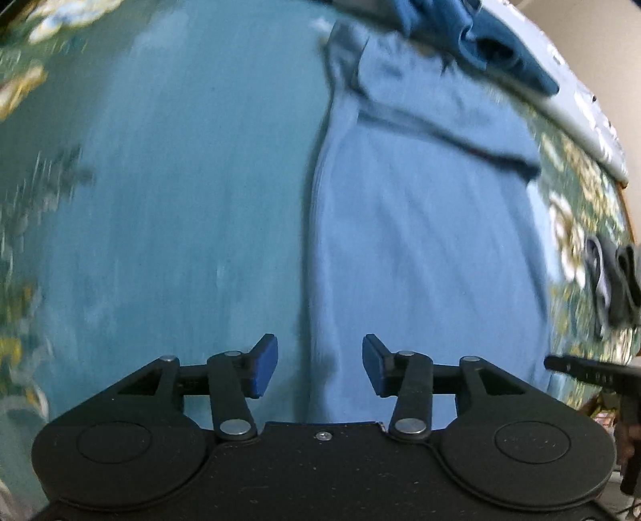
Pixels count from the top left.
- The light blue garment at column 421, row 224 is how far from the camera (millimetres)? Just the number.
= 255
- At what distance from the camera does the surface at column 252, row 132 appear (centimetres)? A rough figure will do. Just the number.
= 22
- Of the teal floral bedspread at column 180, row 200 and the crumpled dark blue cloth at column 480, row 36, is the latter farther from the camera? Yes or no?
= Yes.
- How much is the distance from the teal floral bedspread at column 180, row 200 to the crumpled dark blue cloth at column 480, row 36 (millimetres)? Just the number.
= 521
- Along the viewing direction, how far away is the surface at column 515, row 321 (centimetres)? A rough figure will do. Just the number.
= 27
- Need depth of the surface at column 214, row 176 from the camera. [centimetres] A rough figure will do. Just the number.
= 20
